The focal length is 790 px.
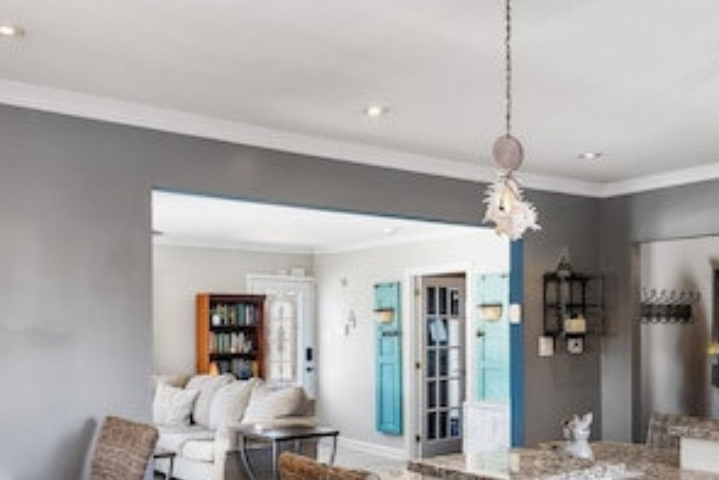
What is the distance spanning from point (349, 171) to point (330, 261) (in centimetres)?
511

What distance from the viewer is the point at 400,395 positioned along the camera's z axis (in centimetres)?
824

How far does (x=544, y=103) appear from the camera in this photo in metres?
3.70

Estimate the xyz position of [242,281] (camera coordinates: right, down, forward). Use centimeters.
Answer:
(-135, 49, 897)

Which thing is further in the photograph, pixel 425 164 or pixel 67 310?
pixel 425 164

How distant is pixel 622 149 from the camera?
464 cm

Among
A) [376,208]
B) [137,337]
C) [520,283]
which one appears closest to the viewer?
[137,337]

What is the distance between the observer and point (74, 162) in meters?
3.34

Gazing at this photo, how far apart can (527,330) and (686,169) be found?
136cm

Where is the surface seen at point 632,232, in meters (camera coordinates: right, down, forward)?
(1.79, -0.02, 5.51)

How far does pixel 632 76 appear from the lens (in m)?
3.37

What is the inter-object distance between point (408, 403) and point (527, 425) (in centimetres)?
312

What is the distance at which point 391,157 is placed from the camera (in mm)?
4513

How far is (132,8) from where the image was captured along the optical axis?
2.55 meters

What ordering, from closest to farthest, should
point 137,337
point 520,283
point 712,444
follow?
point 712,444
point 137,337
point 520,283

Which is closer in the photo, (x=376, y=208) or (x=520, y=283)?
(x=376, y=208)

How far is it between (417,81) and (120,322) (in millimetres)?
1617

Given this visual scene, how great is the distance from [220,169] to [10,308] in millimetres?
1195

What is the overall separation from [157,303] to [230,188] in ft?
15.2

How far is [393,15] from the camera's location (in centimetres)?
268

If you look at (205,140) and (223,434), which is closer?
(205,140)

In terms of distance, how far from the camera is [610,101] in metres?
3.69

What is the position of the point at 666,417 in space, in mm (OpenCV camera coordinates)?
(1500, 890, 3990)
